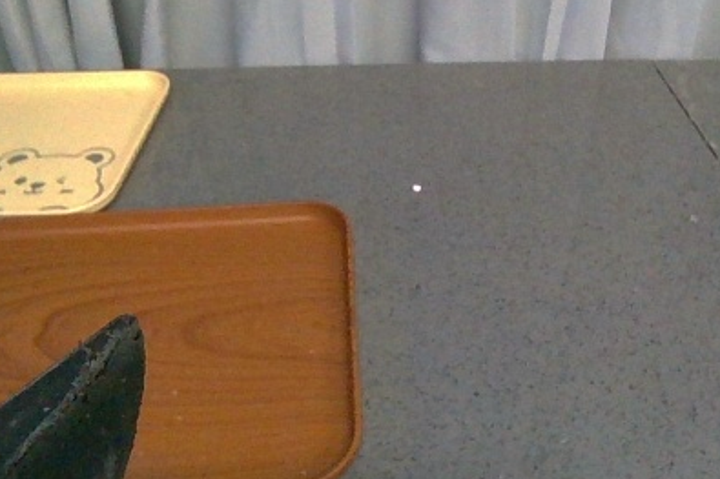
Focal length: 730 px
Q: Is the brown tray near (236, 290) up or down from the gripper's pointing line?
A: down
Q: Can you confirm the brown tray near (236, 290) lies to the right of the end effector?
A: No.
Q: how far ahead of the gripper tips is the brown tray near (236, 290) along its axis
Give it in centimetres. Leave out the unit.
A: 28.2
